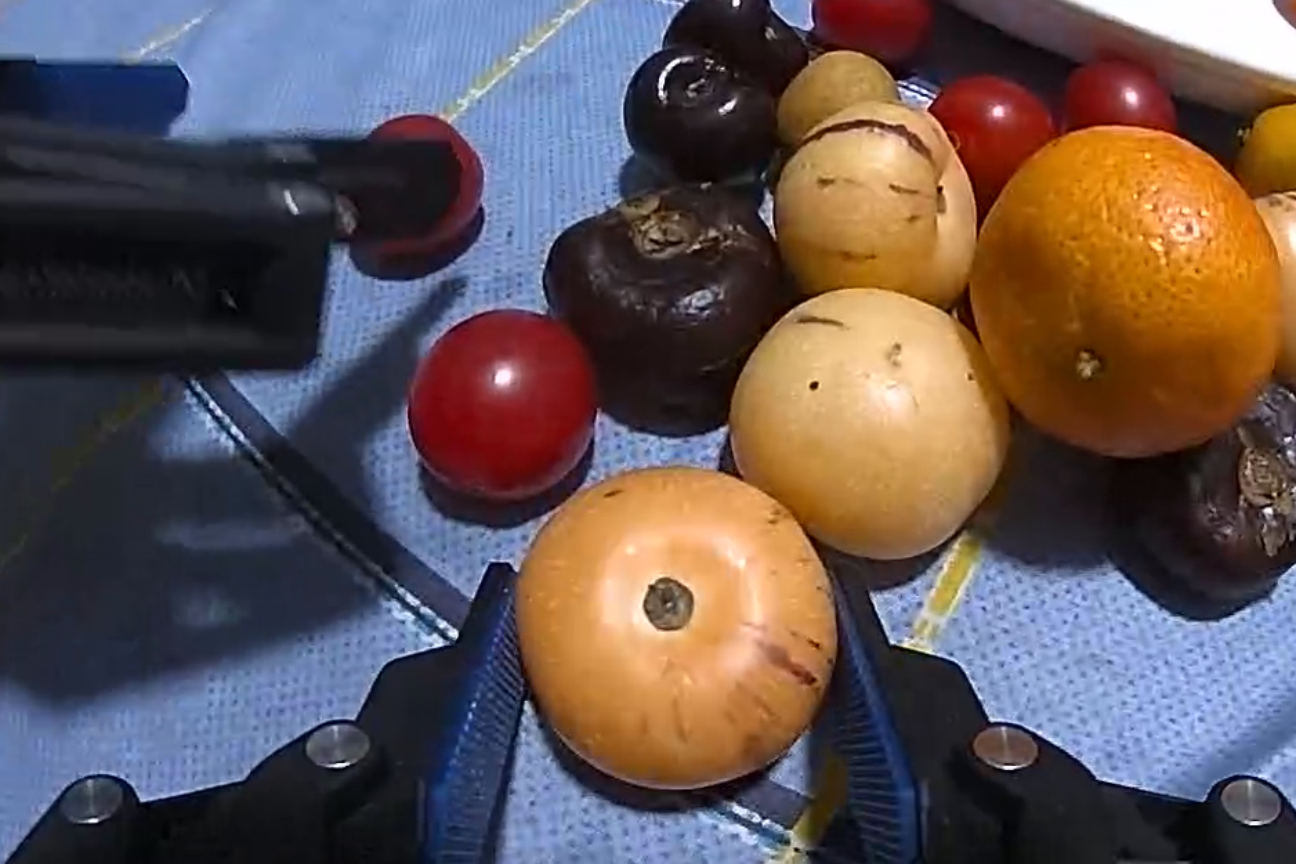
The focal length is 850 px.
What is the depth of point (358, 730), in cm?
7.6
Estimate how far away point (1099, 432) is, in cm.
10.4
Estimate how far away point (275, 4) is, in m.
0.26
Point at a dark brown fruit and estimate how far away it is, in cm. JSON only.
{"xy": [1234, 512], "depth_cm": 11.2}
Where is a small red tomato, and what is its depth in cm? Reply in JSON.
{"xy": [504, 386], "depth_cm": 12.8}
